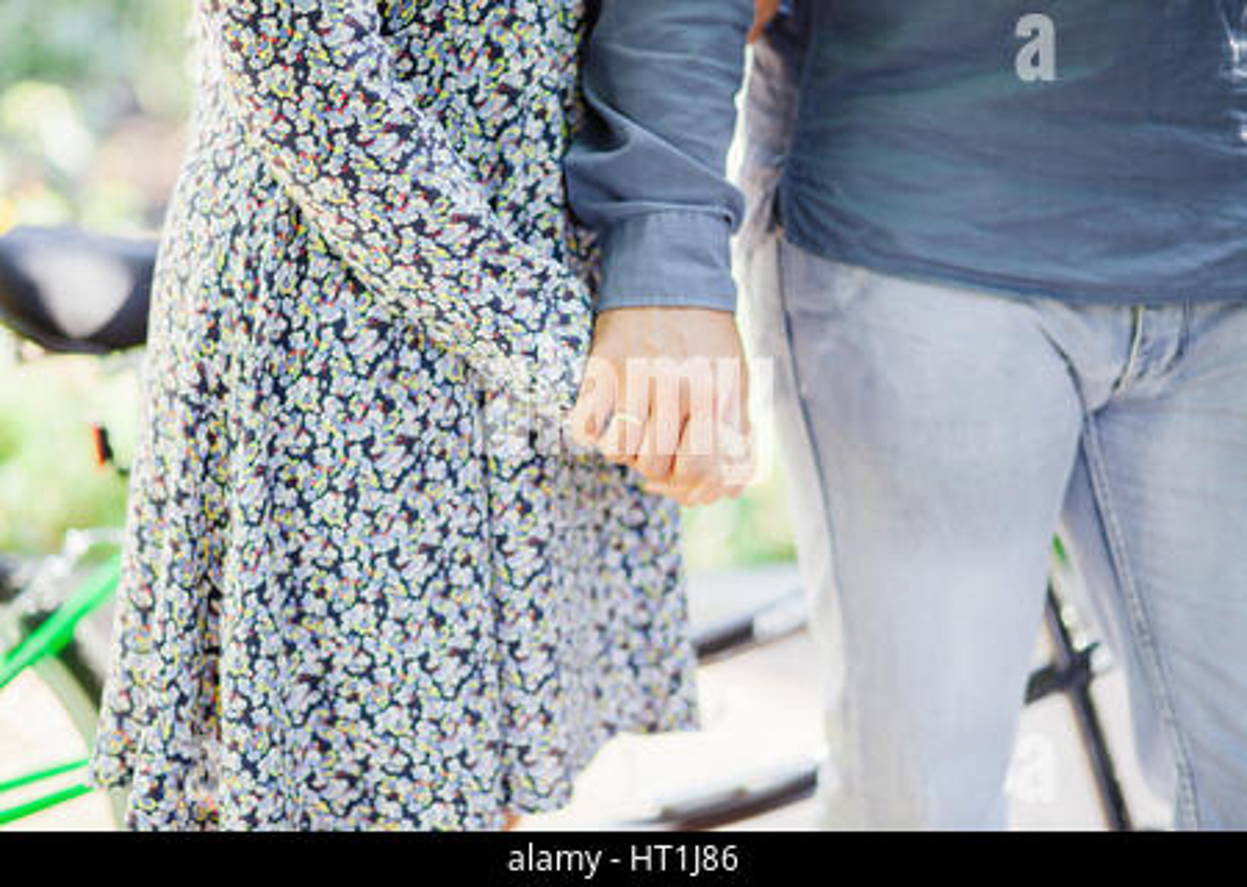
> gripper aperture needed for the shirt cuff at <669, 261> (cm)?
About 9.5 centimetres.
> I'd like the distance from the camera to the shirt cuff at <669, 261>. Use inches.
About 48.6 inches.
